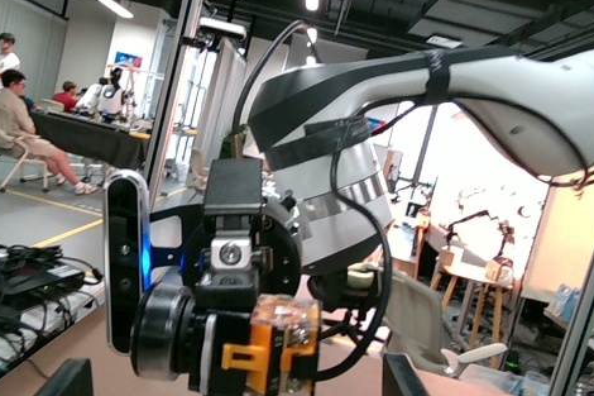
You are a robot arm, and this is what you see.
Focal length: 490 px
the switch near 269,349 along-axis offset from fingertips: 9.6 cm.
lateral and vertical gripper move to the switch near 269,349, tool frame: 1.0 cm to the right and 3.7 cm down.
